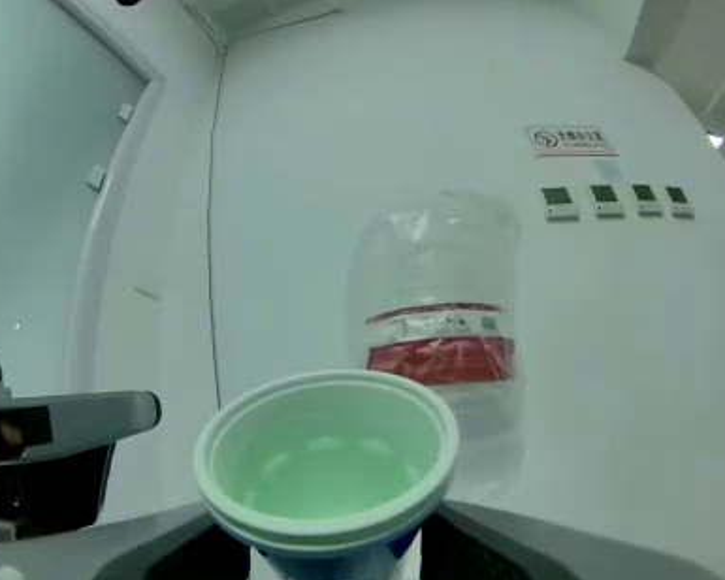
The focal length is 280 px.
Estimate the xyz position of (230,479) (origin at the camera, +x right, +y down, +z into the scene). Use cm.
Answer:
(-4.2, 5.9, 7.1)

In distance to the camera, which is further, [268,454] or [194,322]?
[194,322]

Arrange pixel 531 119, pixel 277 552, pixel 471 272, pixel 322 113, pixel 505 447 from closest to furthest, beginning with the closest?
pixel 277 552
pixel 505 447
pixel 471 272
pixel 531 119
pixel 322 113

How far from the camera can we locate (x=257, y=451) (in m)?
0.08

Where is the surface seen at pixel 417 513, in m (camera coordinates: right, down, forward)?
(0.015, 0.055, 0.057)

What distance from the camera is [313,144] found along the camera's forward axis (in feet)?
2.85

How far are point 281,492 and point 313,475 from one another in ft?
0.04

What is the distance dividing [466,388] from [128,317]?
34.74 inches

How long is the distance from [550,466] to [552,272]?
41.3cm

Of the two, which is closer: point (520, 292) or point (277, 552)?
point (277, 552)

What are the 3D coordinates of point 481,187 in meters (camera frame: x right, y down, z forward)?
(0.293, -0.261, 0.696)

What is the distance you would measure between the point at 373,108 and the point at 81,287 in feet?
3.24

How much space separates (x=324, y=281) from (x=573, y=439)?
2.141 feet

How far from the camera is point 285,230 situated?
771 millimetres

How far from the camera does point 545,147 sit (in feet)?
2.32

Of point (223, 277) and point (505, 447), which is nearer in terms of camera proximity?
point (505, 447)

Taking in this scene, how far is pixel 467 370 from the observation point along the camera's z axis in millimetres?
328

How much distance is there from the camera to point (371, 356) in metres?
0.38

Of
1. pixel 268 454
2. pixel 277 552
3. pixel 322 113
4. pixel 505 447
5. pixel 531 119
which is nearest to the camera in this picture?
pixel 277 552

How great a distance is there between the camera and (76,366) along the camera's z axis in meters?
0.49

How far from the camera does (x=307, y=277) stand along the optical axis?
27.68 inches

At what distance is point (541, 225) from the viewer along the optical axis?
0.63 m

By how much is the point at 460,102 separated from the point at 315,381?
99.4 centimetres
